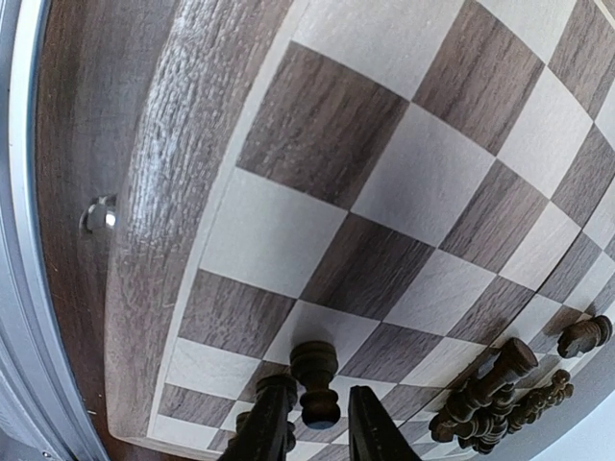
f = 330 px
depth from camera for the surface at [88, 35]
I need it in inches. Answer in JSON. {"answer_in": 2.7}
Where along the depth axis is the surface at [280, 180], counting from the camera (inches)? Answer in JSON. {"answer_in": 2.9}
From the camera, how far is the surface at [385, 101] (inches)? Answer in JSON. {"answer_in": 2.6}
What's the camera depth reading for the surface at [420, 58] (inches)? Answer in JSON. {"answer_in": 2.5}
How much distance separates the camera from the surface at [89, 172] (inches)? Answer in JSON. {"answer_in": 3.5}
